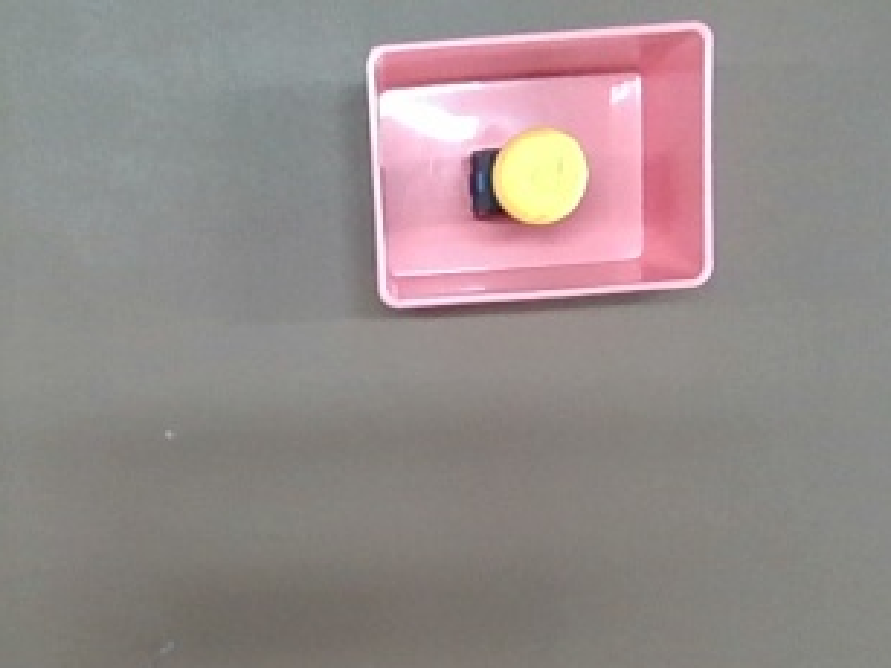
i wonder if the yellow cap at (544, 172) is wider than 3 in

no

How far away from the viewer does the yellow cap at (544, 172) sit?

46.2 cm

